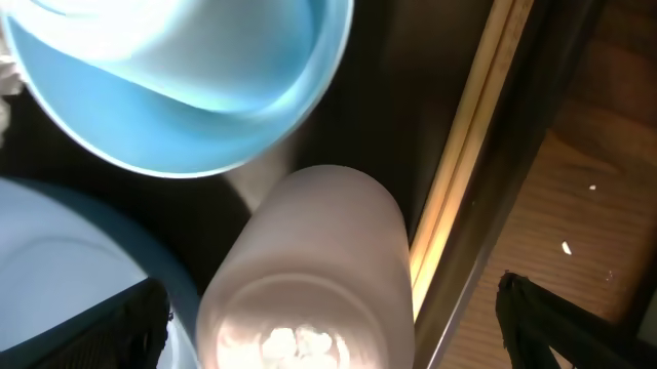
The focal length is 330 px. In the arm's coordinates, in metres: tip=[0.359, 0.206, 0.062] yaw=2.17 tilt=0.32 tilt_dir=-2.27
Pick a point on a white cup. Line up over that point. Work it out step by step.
White cup: pixel (309, 268)
Where the gripper would land: (324, 305)
Error right in the image ≈ -0.003 m
Error up in the image ≈ 0.015 m
Image right, in the arm's axes = (cos(yaw), sin(yaw)) = (cos(2.17), sin(2.17)) = (-0.564, 0.826)
Image up, in the arm's axes = (-sin(yaw), cos(yaw)) = (-0.826, -0.564)
Move = error right × image right + error up × image up = -0.003 × (-0.564, 0.826) + 0.015 × (-0.826, -0.564) = (-0.011, -0.011) m
Target = tip + move = (0.359, 0.206) + (-0.011, -0.011) = (0.348, 0.195) m
Distance to move = √((-0.011)² + (-0.011)²) = 0.016 m
Lined up before the move (within 0.02 m)? 0.016 < 0.02, so yes
